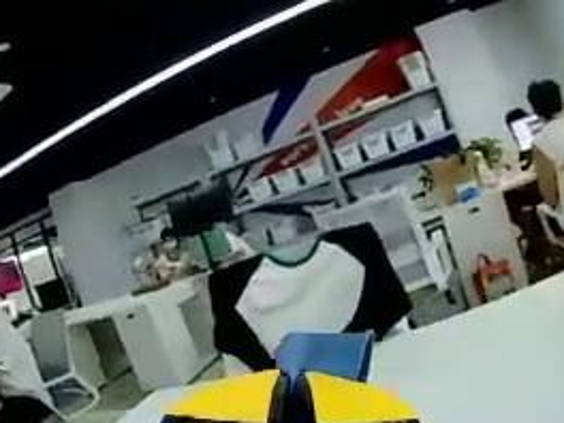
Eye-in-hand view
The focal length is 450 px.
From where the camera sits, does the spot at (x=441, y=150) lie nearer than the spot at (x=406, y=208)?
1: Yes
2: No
2
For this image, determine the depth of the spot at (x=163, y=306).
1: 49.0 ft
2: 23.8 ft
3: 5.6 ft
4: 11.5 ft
4
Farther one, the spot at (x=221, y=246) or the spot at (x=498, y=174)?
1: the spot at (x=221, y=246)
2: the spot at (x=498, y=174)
1
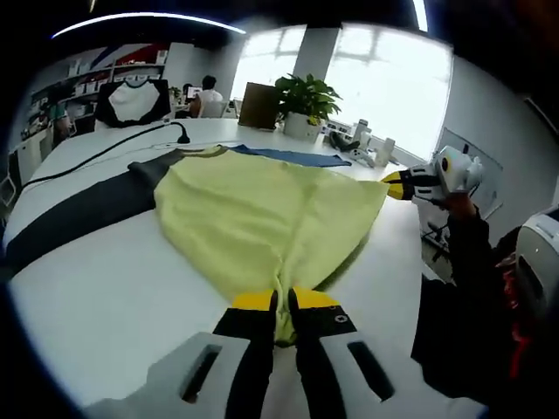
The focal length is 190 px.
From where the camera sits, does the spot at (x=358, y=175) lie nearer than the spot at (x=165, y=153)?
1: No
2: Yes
1
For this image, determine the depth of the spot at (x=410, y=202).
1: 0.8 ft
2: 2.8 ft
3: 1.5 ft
3
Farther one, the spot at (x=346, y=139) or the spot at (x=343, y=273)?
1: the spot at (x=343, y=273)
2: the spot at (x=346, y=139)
2
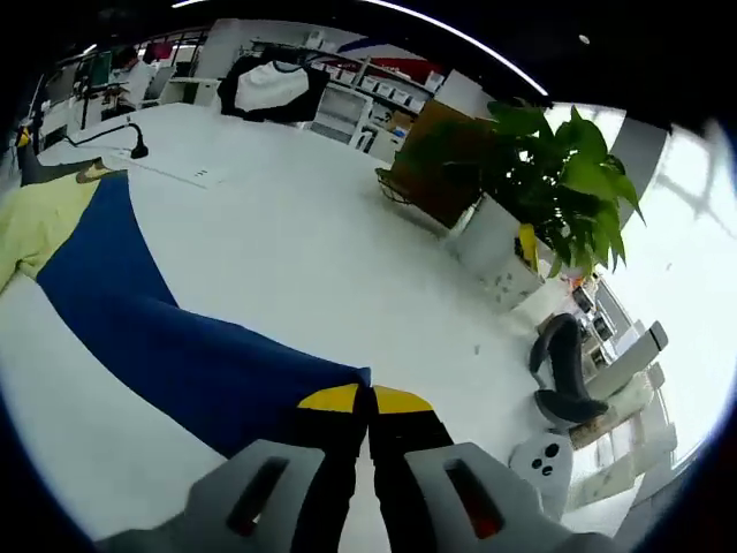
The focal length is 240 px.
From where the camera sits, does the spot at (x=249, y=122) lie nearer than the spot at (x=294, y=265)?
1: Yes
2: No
2
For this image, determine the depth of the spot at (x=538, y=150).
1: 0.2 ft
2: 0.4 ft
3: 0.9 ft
3
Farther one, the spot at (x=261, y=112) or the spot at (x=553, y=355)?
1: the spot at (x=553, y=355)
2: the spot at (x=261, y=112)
2
